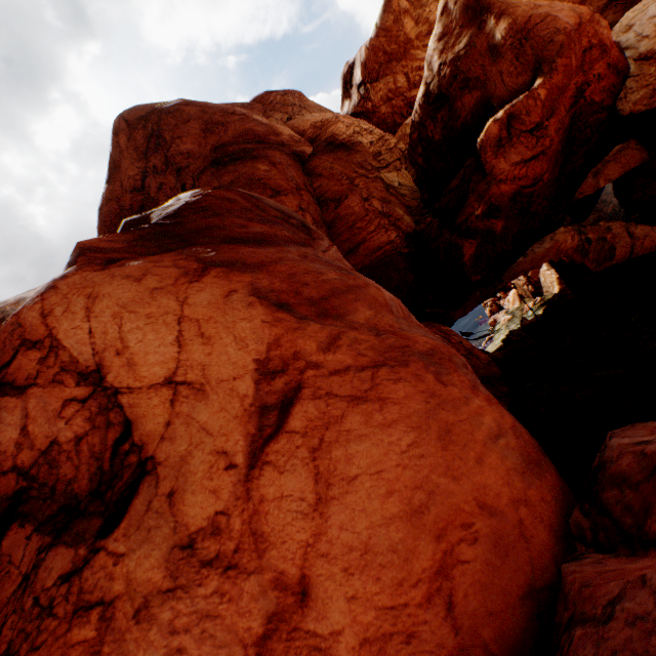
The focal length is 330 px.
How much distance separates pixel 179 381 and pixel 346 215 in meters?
17.3

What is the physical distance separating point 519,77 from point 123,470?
20978 mm

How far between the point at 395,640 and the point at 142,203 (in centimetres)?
3065

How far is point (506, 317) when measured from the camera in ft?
170

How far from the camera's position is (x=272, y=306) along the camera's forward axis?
8164 millimetres

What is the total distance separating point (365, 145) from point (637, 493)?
25.7 meters

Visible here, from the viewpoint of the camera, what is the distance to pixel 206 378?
7266 millimetres

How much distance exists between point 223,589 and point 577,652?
4.98 meters

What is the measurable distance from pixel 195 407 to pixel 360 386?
3.63 m

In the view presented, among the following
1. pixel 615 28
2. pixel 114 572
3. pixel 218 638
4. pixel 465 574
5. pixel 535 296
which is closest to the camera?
pixel 218 638

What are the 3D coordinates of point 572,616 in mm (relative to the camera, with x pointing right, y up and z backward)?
(3764, -4443, -5051)

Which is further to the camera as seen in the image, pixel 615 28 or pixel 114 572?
pixel 615 28

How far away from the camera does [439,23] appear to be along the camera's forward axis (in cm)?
1717

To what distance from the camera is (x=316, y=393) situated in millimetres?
7188

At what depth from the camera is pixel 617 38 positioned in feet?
58.2

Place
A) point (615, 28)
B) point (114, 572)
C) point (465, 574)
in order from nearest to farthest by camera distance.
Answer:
point (114, 572), point (465, 574), point (615, 28)

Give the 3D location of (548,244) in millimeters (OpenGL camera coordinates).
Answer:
(12837, 4855, -19062)

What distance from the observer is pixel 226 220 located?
11469 mm

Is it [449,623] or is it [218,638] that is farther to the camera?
[449,623]

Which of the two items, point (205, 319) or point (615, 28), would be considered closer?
point (205, 319)

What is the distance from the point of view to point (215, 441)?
6.58 metres

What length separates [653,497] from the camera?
5.89m

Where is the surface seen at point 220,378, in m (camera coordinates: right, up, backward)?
(-2.38, -1.13, -7.28)
